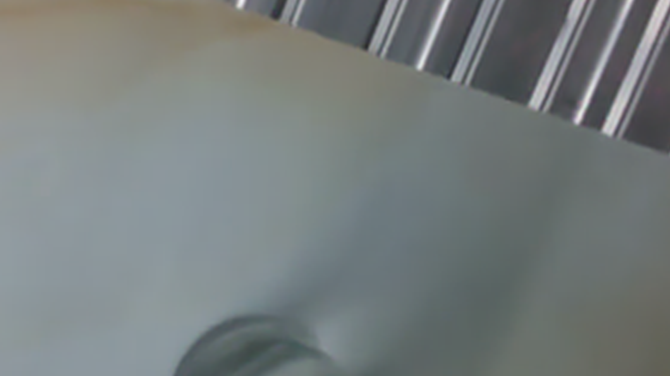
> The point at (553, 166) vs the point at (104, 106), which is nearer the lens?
the point at (104, 106)
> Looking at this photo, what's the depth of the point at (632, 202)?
48.8 cm
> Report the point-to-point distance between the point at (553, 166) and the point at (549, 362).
8.9 cm
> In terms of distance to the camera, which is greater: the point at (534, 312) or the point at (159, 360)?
the point at (534, 312)
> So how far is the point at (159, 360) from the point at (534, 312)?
16.9 cm
